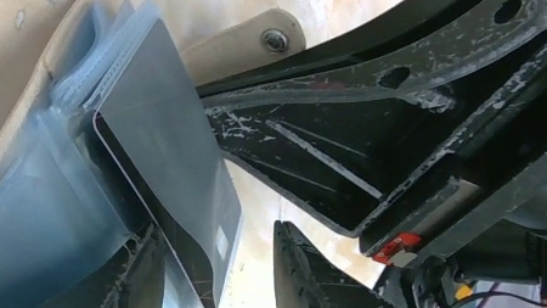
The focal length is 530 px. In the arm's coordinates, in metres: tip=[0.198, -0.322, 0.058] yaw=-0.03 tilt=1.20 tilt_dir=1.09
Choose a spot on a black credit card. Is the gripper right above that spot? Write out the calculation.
Black credit card: at (170, 166)
Spot straight below the gripper: (186, 233)
Error right in the picture ~ -0.008 m
Error up in the picture ~ 0.020 m
Picture right, in the arm's axes = (cos(yaw), sin(yaw)) = (cos(-0.03), sin(-0.03)) = (1.000, -0.030)
Picture up, in the arm's axes = (-sin(yaw), cos(yaw)) = (0.030, 1.000)
Move = error right * picture right + error up * picture up = -0.008 * (1.000, -0.030) + 0.020 * (0.030, 1.000) = (-0.007, 0.020) m
Goal = tip + move = (0.198, -0.322) + (-0.007, 0.020) = (0.191, -0.302) m
Length of the move = sqrt((-0.007)**2 + 0.020**2) = 0.021 m
Lined up (within 0.02 m)? 0.021 >= 0.02, so no
